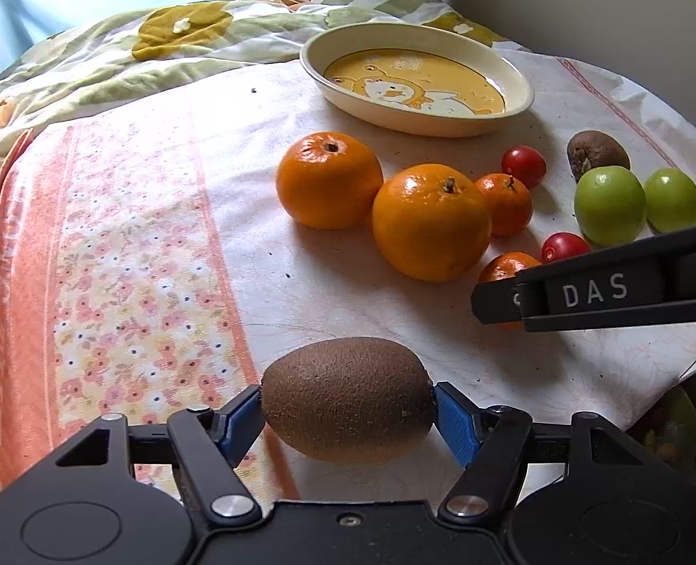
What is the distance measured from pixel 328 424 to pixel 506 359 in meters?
0.105

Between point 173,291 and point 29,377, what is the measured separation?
0.325ft

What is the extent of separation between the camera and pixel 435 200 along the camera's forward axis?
0.175 m

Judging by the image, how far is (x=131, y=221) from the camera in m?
0.221

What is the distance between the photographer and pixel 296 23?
2.412ft

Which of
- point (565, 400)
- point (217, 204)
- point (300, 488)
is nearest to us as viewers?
point (300, 488)

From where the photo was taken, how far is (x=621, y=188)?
0.657 ft

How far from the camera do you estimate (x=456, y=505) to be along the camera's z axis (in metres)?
0.059

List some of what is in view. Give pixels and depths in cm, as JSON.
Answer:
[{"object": "cloth", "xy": [144, 252], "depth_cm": 20.9}]

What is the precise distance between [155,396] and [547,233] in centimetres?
24.4

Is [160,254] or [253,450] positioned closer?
[253,450]

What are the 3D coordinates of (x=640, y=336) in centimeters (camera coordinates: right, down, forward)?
(17.7, 3.0, 19.1)

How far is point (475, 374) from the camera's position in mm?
177

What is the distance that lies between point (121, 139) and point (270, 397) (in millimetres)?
268

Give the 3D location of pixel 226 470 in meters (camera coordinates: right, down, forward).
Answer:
(-0.025, 0.038, 0.071)

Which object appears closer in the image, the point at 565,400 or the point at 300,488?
the point at 300,488

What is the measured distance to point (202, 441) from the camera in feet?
0.271

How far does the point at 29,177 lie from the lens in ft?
0.802
